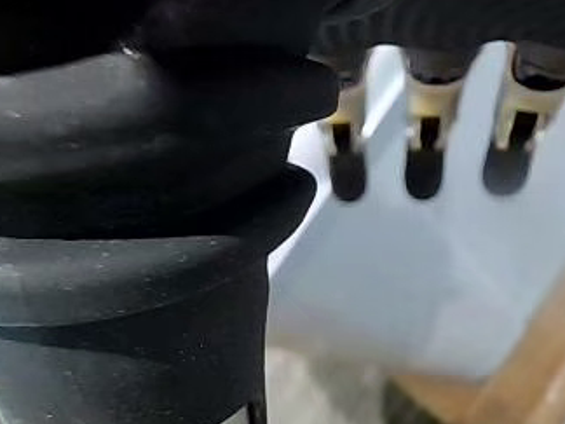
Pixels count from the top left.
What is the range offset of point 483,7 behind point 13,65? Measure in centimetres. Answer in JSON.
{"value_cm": 4}
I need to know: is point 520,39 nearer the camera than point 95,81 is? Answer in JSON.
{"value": false}
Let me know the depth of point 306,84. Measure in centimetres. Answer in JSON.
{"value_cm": 7}
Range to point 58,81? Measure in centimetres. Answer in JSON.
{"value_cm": 5}
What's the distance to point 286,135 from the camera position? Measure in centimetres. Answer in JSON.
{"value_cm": 7}
